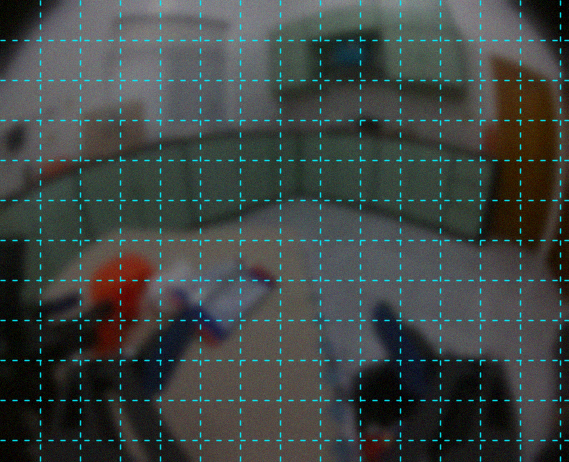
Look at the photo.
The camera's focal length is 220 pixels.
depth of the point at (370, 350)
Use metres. approx. 0.721 m
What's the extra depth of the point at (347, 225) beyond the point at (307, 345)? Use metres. approx. 1.577 m
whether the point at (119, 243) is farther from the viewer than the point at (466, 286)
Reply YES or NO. NO
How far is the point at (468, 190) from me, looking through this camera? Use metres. approx. 1.316 m
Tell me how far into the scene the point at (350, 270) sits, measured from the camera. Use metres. approx. 1.216 m
